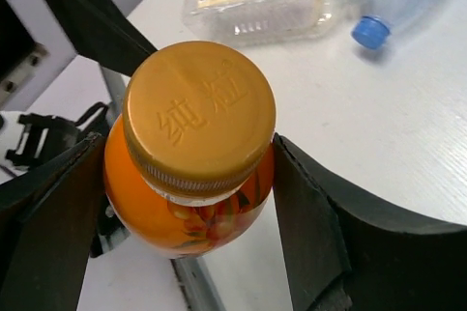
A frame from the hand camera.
Which way, rightward or leftward in the camera's view, must the orange-filled bottle seen at (189, 163) be slid to knock into the blue cap seen at (370, 33)?
rightward
Suppose the image were accidentally flipped horizontally. Would the blue cap seen at (370, 33) then show up to the left or right of the orange-filled bottle seen at (189, 163)?
left
If you scatter-plot the objects' pixel coordinates on matplotlib's default y-up axes without inverting them, which of the blue cap seen at (370, 33) or the orange-filled bottle seen at (189, 163) is plotted higher?
the orange-filled bottle
Tearing strips off a print of this image starting at its top, which of the orange-filled bottle seen at (189, 163) or the blue cap seen at (370, 33) is torn away first?
the blue cap
